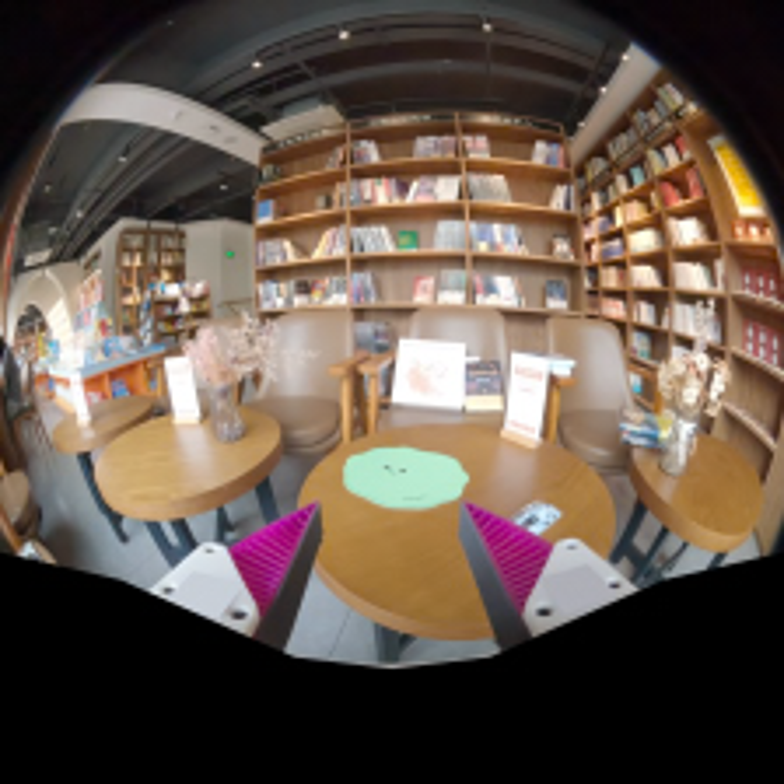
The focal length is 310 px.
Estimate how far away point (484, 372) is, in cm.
125.0
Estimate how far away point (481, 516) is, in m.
0.134
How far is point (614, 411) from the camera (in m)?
1.136
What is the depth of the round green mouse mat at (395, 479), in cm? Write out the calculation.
Actual size ≈ 24.3 cm
Edge pixels: (344, 479), (467, 479)
Size in the image = 467 − 344 = 123 px
Distance = focal length × actual size ÷ size in the image = 310 × 24.3 ÷ 123 = 61.2 cm
